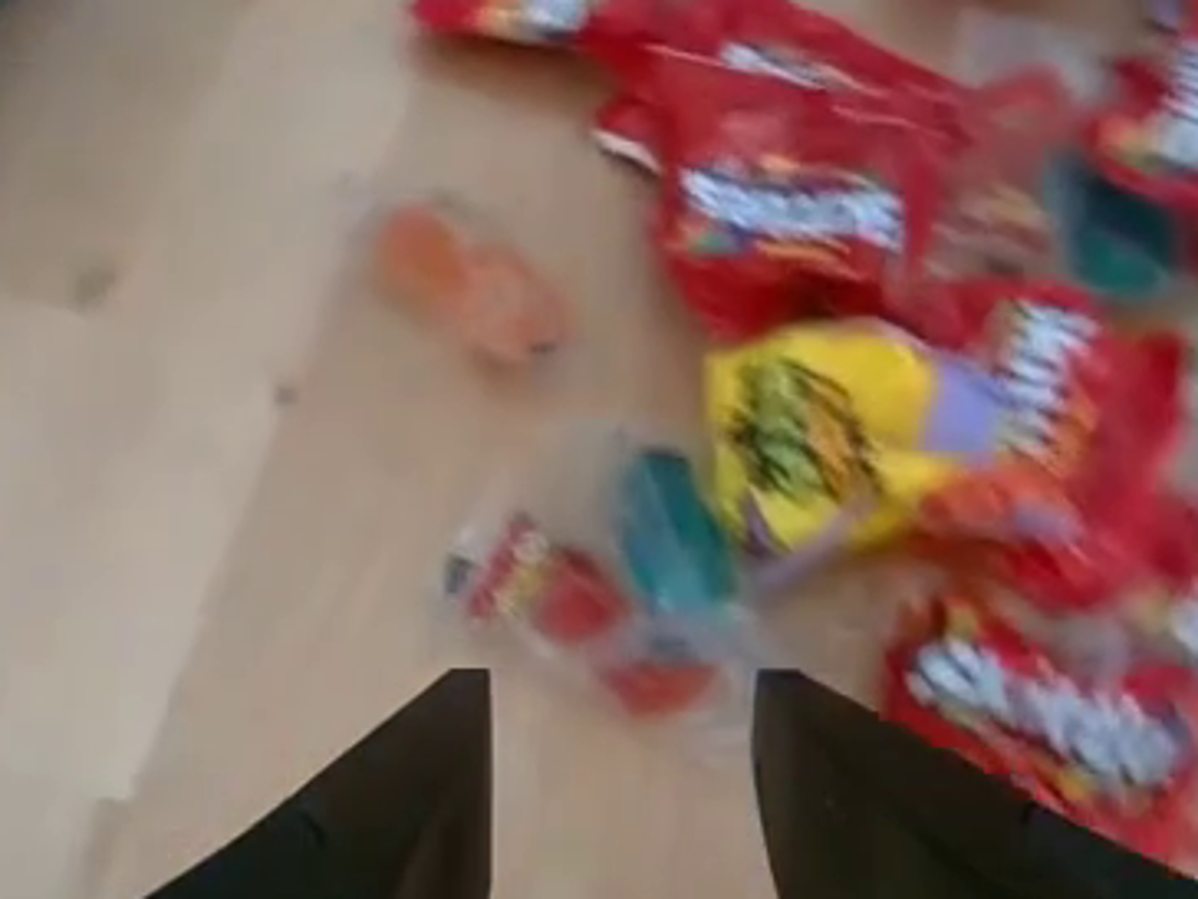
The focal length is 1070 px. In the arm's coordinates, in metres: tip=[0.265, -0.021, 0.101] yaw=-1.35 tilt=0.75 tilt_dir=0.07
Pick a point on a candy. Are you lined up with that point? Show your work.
Candy: at (1031, 426)
Spot straight below the gripper: (520, 842)
Error right in the image ~ 0.104 m
Error up in the image ~ 0.083 m
Image right, in the arm's axes = (cos(yaw), sin(yaw)) = (cos(-1.35), sin(-1.35)) = (0.219, -0.976)
Image up, in the arm's axes = (-sin(yaw), cos(yaw)) = (0.976, 0.219)
Move = error right * image right + error up * image up = 0.104 * (0.219, -0.976) + 0.083 * (0.976, 0.219) = (0.104, -0.083) m
Target = tip + move = (0.265, -0.021) + (0.104, -0.083) = (0.369, -0.104) m
Distance to move = sqrt(0.104**2 + (-0.083)**2) = 0.133 m
Lined up (within 0.02 m)? 0.133 >= 0.02, so no
